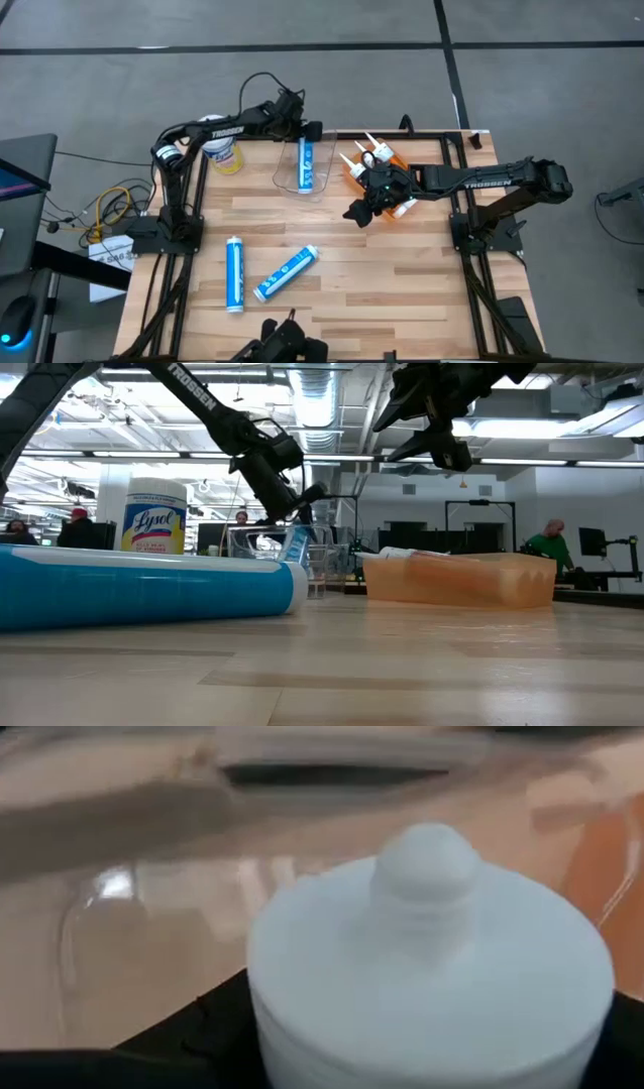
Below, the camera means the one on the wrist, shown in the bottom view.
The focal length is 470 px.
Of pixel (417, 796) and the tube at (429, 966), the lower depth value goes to the tube at (429, 966).
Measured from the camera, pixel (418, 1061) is 6 cm away.
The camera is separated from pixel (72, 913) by 17 cm.
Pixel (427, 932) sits 6 cm from the camera.
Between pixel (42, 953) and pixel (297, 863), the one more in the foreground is pixel (42, 953).
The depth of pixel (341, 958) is 7 cm.
